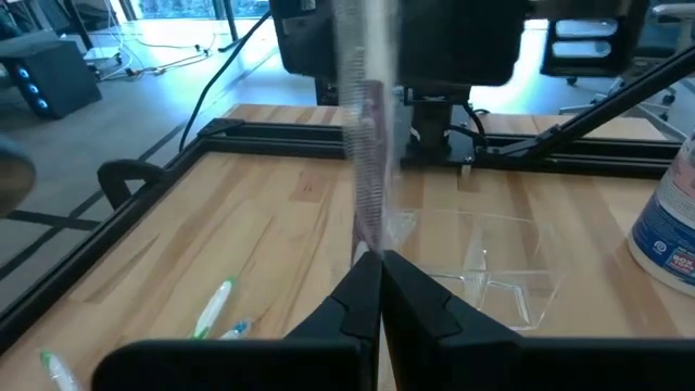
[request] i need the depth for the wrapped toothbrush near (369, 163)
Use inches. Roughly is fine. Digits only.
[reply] 4
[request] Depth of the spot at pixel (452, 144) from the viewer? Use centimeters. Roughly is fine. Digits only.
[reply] 50
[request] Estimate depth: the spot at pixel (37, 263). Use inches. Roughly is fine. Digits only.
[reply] 61
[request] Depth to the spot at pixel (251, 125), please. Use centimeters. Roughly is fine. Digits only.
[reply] 61
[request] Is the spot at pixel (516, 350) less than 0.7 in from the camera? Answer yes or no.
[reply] no
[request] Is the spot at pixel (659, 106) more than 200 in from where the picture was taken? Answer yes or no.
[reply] no
